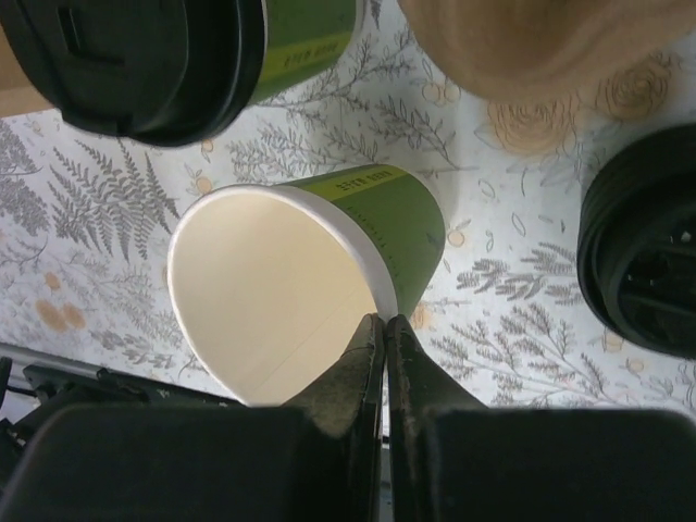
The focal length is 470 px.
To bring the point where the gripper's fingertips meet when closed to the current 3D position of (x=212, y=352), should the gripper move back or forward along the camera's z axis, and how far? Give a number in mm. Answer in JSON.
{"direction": "forward", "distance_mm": 38}

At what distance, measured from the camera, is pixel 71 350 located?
1.713 ft

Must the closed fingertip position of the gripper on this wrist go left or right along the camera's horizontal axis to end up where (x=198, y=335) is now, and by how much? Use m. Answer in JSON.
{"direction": "left", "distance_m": 0.069}

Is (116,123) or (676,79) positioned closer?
(116,123)

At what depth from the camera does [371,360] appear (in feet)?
0.336

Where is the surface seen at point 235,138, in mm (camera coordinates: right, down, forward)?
(-68, -74, 294)

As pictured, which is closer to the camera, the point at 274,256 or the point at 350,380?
the point at 350,380

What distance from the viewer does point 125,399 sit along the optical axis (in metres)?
0.504

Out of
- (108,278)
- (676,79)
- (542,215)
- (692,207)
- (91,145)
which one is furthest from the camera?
(108,278)

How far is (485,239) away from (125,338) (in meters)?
0.364

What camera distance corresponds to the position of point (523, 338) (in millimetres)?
263

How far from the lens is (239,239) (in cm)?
18.7

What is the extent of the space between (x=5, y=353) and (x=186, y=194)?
0.431m

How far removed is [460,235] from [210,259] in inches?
5.26

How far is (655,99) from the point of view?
18.4 cm

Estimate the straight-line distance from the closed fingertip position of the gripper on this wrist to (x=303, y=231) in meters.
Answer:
0.073

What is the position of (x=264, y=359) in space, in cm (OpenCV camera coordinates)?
(-3.3, 4.0, 19.3)

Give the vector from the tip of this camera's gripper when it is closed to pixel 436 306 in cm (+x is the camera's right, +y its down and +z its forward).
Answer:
(4.1, 0.7, 13.2)

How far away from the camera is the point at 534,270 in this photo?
24.2cm

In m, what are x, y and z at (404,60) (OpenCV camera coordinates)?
(0.027, -0.097, 0.225)

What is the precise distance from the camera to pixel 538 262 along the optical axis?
0.238 m

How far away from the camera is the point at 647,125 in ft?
0.620

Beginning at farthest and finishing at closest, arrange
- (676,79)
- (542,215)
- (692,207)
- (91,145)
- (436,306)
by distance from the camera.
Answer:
(91,145)
(436,306)
(542,215)
(676,79)
(692,207)

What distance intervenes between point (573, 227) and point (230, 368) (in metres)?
0.171

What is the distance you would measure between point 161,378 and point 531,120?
0.406 metres

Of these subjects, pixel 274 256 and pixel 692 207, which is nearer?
pixel 692 207

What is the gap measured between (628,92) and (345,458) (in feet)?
0.670
